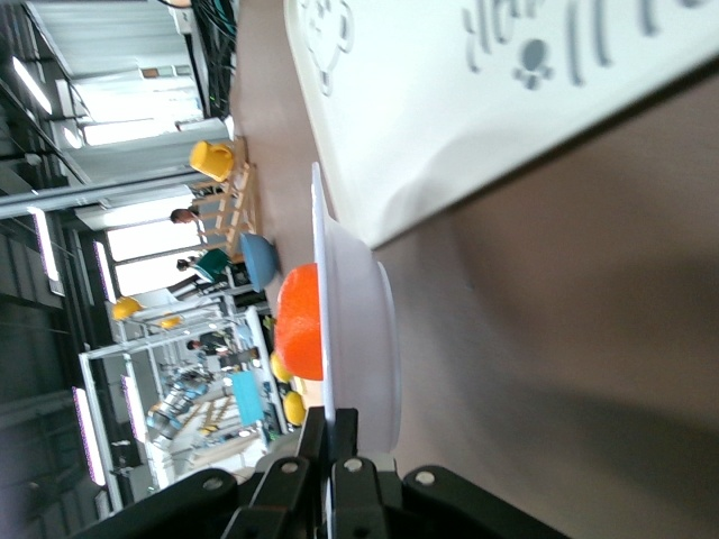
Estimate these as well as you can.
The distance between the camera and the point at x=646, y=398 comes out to 16.9 centimetres.
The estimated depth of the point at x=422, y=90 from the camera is 25.8 centimetres.
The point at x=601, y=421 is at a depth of 19.3 centimetres.
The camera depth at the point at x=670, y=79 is 13.1 centimetres.
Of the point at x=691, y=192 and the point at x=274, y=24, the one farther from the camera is the point at x=274, y=24.
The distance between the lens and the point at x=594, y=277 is 17.8 centimetres.
